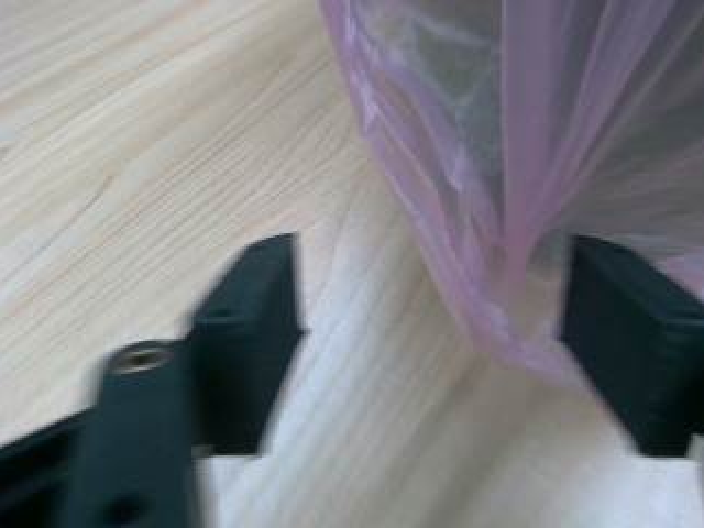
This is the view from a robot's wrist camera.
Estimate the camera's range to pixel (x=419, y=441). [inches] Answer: 5.4 in
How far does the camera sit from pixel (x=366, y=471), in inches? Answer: 5.3 in
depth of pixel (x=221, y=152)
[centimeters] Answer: 22.2 cm
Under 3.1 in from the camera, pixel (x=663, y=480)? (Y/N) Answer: N
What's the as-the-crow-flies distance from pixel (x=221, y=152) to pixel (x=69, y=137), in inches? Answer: 3.2 in
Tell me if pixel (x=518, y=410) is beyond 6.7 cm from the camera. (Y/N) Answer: Y
